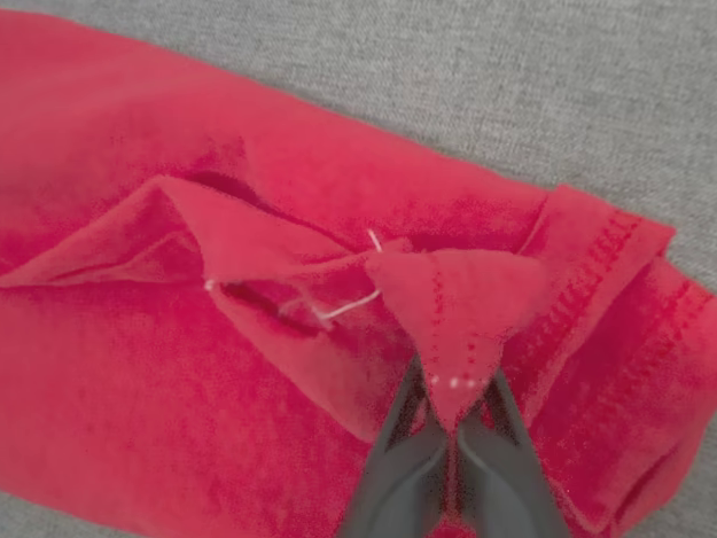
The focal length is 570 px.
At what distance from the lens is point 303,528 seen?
13.0 centimetres

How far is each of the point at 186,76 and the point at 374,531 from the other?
0.389ft

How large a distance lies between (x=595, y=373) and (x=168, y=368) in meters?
0.101

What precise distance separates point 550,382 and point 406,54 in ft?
0.297

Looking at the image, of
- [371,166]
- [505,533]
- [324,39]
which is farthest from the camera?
[324,39]

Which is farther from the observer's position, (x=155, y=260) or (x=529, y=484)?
(x=155, y=260)

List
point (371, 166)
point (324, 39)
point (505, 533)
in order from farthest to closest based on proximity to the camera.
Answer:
1. point (324, 39)
2. point (371, 166)
3. point (505, 533)

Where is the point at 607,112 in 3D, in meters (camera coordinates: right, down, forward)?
(0.058, -0.037, 0.127)

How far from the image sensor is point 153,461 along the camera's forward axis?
146 millimetres

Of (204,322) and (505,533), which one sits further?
(204,322)

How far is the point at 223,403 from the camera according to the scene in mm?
140

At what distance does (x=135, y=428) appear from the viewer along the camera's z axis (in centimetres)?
14.8

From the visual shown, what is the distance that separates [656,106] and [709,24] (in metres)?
0.024

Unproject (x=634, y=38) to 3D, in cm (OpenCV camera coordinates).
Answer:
(6.6, -5.5, 12.8)

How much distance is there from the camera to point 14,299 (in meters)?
0.164

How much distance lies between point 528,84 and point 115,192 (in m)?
0.102

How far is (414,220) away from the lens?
0.121 meters

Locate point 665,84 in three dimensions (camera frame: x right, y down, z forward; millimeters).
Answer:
(72, -43, 124)

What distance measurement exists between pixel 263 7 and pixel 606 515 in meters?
0.153

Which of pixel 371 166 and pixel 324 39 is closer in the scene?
pixel 371 166

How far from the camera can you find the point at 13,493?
166 millimetres

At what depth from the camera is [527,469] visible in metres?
0.071

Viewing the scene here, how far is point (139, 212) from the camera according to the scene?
0.444 feet
